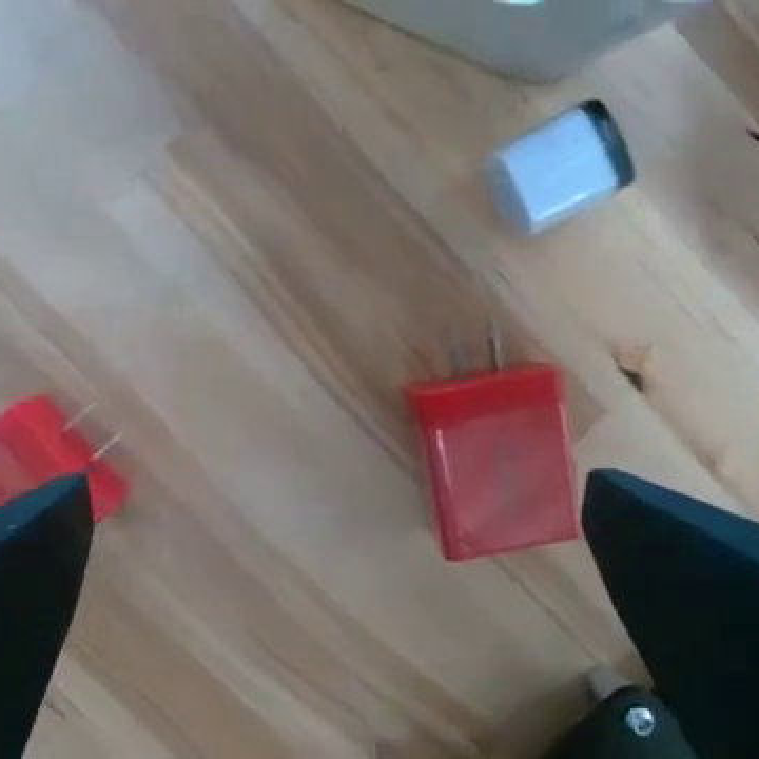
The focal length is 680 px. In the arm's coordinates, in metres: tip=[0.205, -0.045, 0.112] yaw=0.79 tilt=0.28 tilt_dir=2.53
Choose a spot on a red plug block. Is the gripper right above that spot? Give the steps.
Red plug block: at (496, 460)
Spot straight below the gripper: (335, 405)
Error right in the image ≈ 0.049 m
Error up in the image ≈ -0.013 m
Image right, in the arm's axes = (cos(yaw), sin(yaw)) = (cos(0.79), sin(0.79)) = (0.704, 0.710)
Image up, in the arm's axes = (-sin(yaw), cos(yaw)) = (-0.710, 0.704)
Move = error right · image right + error up · image up = 0.049 · (0.704, 0.710) + (-0.013) · (-0.710, 0.704) = (0.044, 0.026) m
Target = tip + move = (0.205, -0.045) + (0.044, 0.026) = (0.249, -0.019) m
Distance to move = √(0.044² + 0.026²) = 0.051 m
Lined up (within 0.02 m)? 0.051 ≥ 0.02, so no
